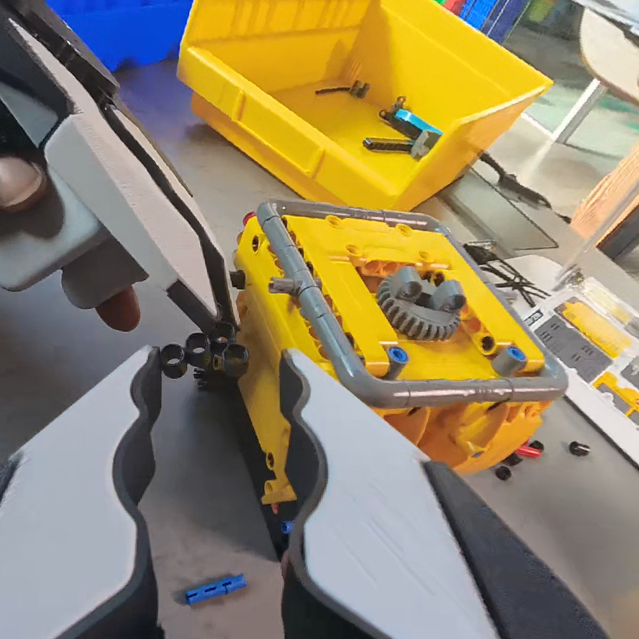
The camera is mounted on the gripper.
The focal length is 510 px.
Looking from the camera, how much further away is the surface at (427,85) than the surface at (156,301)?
approx. 34 centimeters

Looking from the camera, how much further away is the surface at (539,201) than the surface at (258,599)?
approx. 48 centimeters

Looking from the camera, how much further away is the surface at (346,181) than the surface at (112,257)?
approx. 21 centimeters

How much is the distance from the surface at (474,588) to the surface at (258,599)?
approx. 14 centimeters

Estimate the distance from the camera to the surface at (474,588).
approx. 7 centimeters

